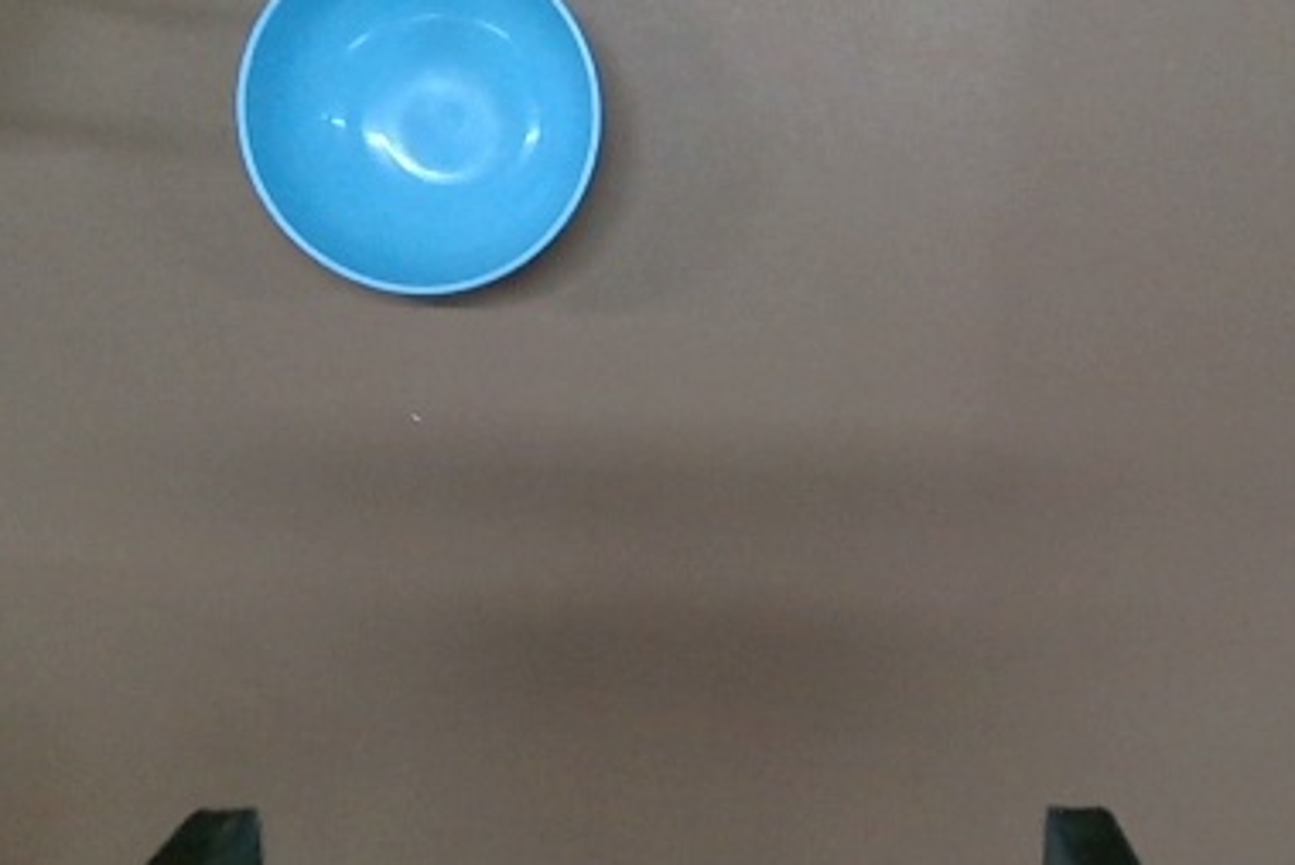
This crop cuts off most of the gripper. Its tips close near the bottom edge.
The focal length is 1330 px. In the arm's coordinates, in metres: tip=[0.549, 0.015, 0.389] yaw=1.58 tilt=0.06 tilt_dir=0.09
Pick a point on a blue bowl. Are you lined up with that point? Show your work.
Blue bowl: pixel (421, 114)
Going straight down, the gripper lands at: (714, 347)
Offset right in the picture ≈ -0.114 m
Offset up in the picture ≈ 0.099 m
Picture right, in the arm's axes = (cos(yaw), sin(yaw)) = (cos(1.58), sin(1.58)) = (-0.009, 1.000)
Picture up, in the arm's axes = (-sin(yaw), cos(yaw)) = (-1.000, -0.009)
Move = offset right × picture right + offset up × picture up = -0.114 × (-0.009, 1.000) + 0.099 × (-1.000, -0.009) = (-0.098, -0.115) m
New position = tip + move = (0.549, 0.015) + (-0.098, -0.115) = (0.451, -0.100) m
Distance to move = √((-0.098)² + (-0.115)²) = 0.151 m
Lined up (within 0.02 m)? 0.151 ≥ 0.02, so no
